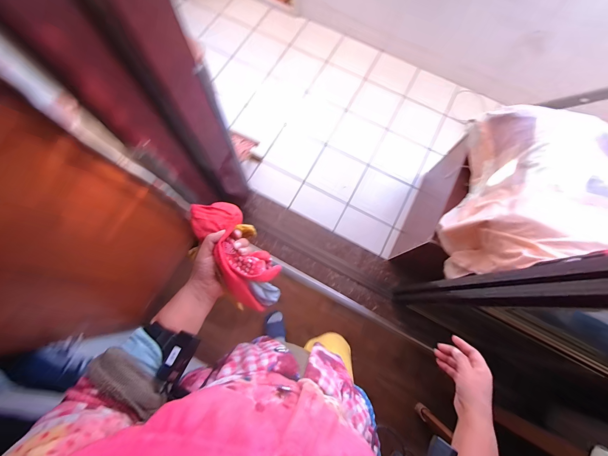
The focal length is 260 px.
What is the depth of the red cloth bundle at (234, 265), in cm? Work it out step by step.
Edge pixels: (192, 204), (265, 310)
Actual span ≈ 25.2 cm
Span in the image = √((265 - 192)² + (310 - 204)²) = 129 px
Depth = focal length × actual span / span in the image = 260 × 25.2 / 129 = 50.8 cm
